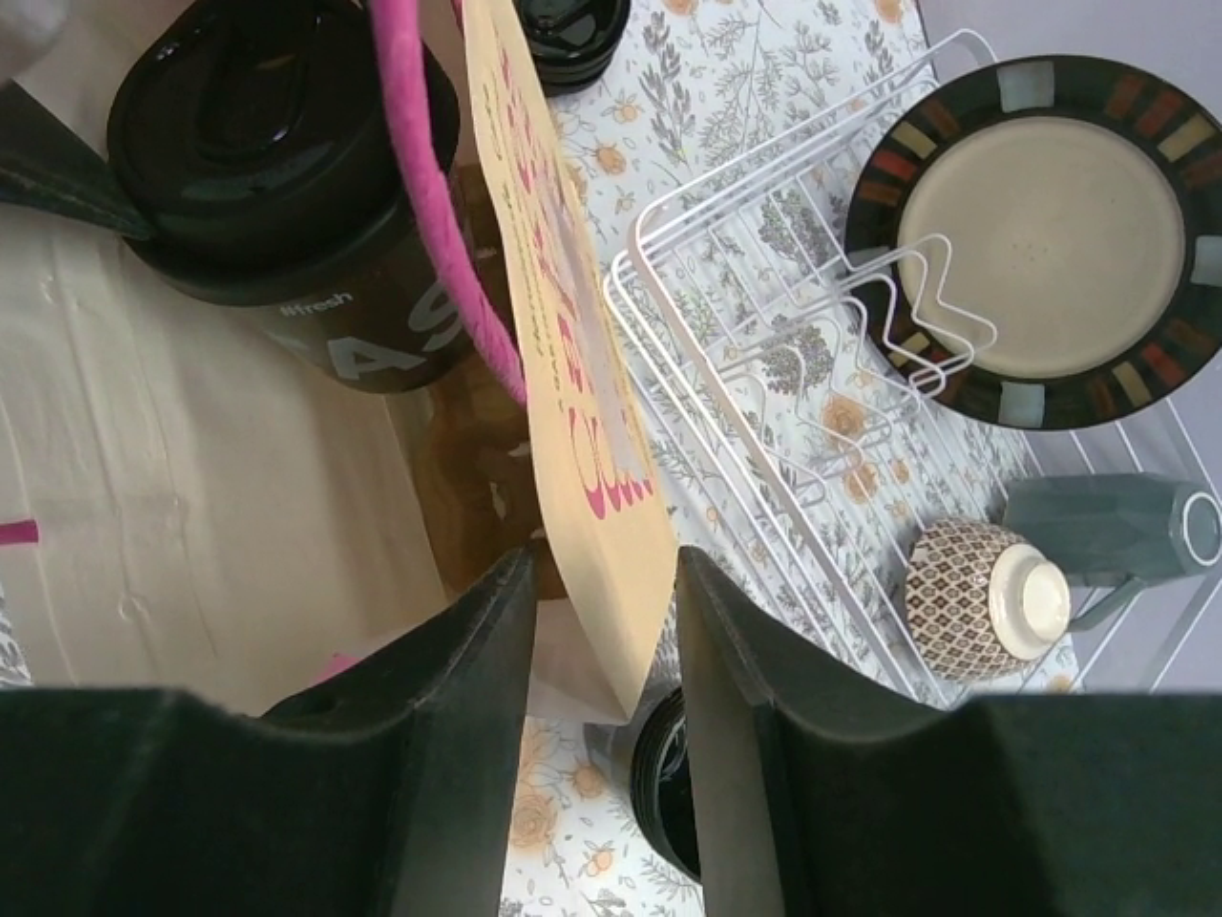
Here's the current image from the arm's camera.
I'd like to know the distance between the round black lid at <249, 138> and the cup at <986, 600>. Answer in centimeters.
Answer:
The distance is about 46.3 cm.
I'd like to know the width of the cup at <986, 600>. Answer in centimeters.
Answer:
I'd say 10.1 cm.
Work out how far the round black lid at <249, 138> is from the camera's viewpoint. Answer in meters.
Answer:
The round black lid at <249, 138> sits about 0.171 m away.
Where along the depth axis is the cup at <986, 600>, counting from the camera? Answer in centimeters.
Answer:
I'd estimate 46.7 cm.
